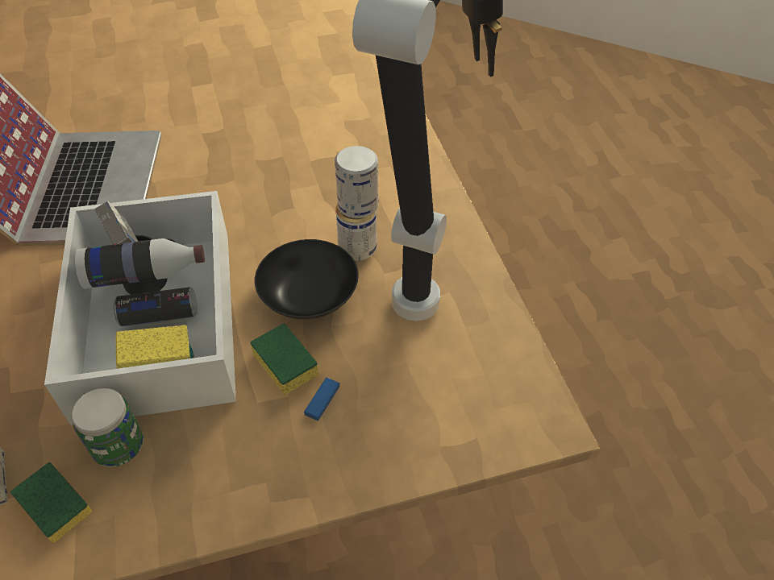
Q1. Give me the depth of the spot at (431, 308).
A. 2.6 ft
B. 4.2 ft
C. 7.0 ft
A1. B.

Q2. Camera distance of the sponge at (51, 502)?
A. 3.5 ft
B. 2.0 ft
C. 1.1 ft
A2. A.

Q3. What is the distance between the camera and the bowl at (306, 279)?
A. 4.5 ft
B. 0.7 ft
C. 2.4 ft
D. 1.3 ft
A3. A.

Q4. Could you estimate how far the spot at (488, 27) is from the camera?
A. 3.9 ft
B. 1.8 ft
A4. A.

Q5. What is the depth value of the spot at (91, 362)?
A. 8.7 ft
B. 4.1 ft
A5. B.

